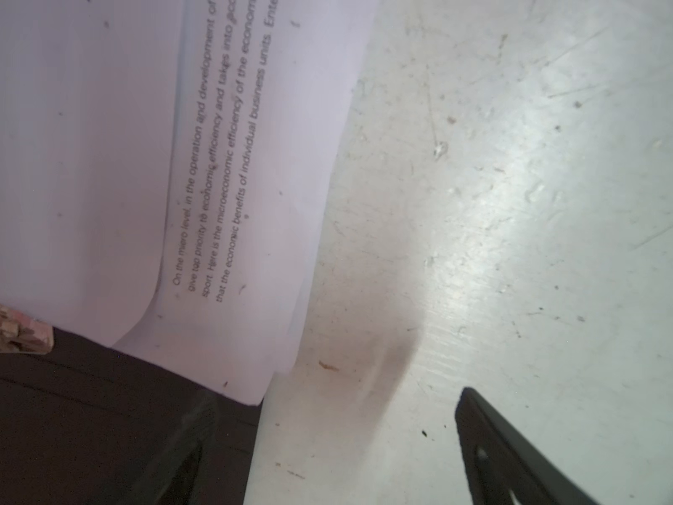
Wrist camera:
[request] In cm, how far is the black folder from the fingertips along x, y and z, given camera axes x right, y down, z forward? Positive values mean it lies in that axis's positive direction from the fingertips.
[reply] -14.7, 3.3, 5.7
[request] Tell me the x, y, z offset in cm from the gripper's fingertips to the files, along camera axes x right, y down, z forward.
[reply] -3.5, -1.0, 3.2
